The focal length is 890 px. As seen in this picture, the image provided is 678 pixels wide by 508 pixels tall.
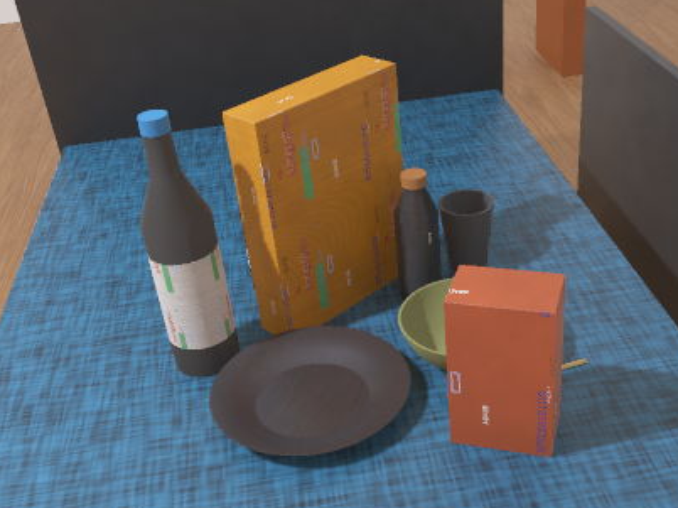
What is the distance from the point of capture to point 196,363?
1000 mm

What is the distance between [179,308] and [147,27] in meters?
0.76

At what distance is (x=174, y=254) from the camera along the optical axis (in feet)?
3.04

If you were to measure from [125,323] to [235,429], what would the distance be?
29.1 cm

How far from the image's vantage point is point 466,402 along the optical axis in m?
0.84

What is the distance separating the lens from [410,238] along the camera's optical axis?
3.416 feet

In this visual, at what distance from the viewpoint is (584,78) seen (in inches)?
66.96

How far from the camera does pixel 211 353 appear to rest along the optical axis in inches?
39.19

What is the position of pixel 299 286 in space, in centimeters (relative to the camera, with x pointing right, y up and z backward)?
(-4.6, -3.7, -102.4)

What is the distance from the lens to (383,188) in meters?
1.07

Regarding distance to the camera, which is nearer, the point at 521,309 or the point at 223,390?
the point at 521,309

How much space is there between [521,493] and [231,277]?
0.53m

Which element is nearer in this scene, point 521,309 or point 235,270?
point 521,309

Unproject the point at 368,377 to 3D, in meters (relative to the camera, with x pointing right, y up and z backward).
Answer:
(0.032, -0.135, -0.968)

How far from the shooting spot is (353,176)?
1029 mm

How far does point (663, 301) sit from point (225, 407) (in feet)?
2.79

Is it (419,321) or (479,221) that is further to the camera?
(479,221)

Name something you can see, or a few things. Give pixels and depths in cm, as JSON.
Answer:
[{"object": "box", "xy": [319, 191], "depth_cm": 99.9}, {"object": "cup", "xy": [466, 228], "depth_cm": 109.3}, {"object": "bottle", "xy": [417, 235], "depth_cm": 103.7}]
